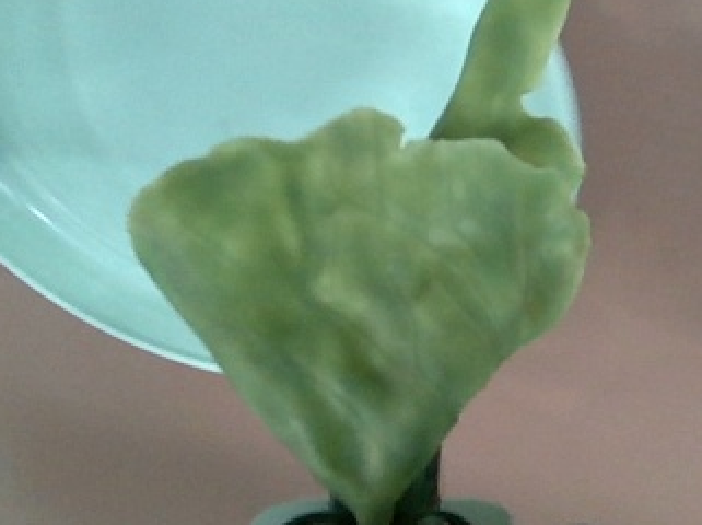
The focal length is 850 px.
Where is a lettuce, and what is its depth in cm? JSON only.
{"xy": [361, 270], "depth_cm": 12.6}
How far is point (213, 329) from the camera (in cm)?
12.5
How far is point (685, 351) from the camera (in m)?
0.28
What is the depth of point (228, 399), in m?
0.34
